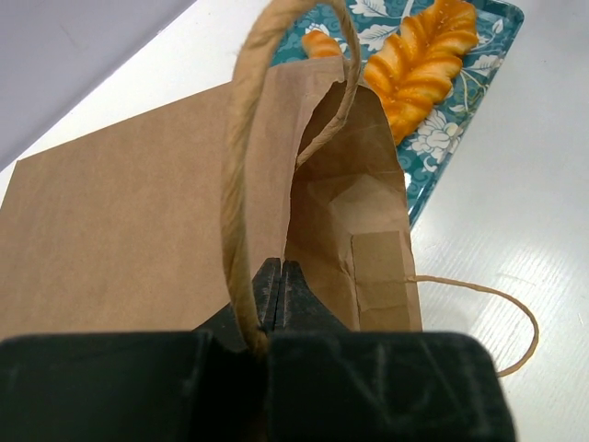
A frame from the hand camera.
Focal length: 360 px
As for the surface at x=551, y=343 and the surface at x=477, y=104, the farther away is the surface at x=477, y=104.
Between the surface at x=393, y=324 and the surface at x=288, y=312, the one closer to the camera is the surface at x=288, y=312.
The camera sees the surface at x=119, y=191 at a depth of 22.7 centimetres.
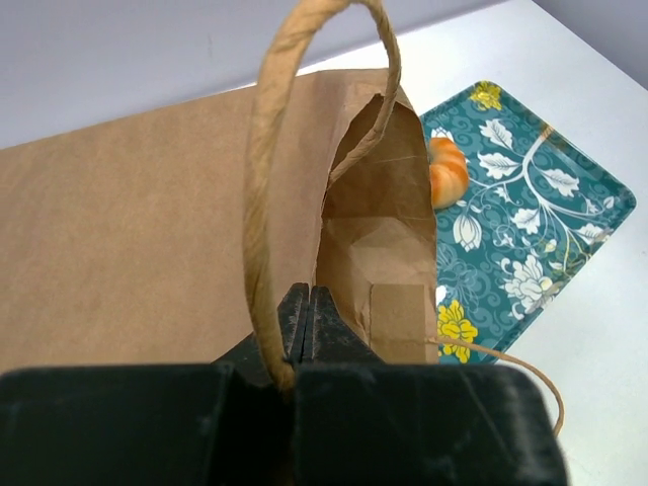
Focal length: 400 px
As for the surface at x=386, y=371 and the surface at x=391, y=289, the farther away is the surface at x=391, y=289.
Between the surface at x=423, y=108 and the surface at x=581, y=361, the one closer to the camera is the surface at x=581, y=361.
The camera sees the surface at x=411, y=270 at a depth of 28.7 centimetres.
